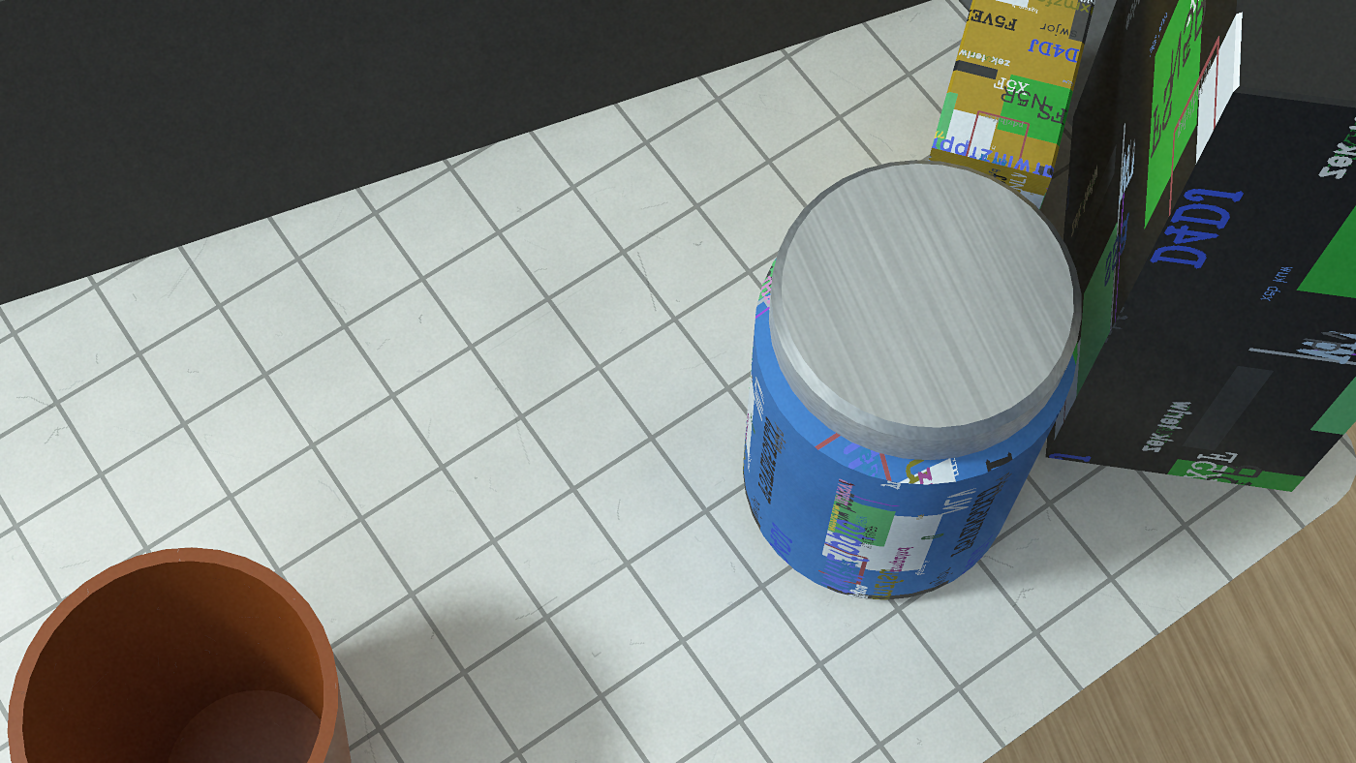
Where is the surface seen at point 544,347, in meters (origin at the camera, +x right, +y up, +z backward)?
(-0.035, 0.009, -0.494)

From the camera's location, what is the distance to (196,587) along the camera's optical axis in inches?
15.82

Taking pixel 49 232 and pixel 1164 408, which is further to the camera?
pixel 49 232

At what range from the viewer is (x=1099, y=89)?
47.5cm

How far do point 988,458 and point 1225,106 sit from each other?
0.093m

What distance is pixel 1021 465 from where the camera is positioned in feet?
1.299

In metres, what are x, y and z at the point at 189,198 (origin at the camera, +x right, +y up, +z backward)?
(-0.128, 0.048, -0.487)

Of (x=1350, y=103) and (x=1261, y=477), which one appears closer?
(x=1350, y=103)

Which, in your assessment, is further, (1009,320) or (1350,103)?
(1009,320)

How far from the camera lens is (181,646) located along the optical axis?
1.392 feet

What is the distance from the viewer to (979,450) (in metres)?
0.377

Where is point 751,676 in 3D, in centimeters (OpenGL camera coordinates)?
(1.8, -7.3, -46.0)

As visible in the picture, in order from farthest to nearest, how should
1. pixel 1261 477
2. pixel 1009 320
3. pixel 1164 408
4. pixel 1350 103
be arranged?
pixel 1261 477 → pixel 1164 408 → pixel 1009 320 → pixel 1350 103

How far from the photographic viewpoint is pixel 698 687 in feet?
1.504

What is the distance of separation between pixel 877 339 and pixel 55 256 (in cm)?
23.4

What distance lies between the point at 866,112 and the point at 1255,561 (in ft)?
0.527

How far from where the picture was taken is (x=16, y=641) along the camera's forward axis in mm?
464

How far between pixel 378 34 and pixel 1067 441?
198mm

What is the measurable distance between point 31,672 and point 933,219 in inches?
8.15

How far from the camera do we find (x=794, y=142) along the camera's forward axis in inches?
20.39

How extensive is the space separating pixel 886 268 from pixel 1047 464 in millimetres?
123

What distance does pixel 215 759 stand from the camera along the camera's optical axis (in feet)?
1.470

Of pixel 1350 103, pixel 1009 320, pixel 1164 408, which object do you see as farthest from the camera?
pixel 1164 408
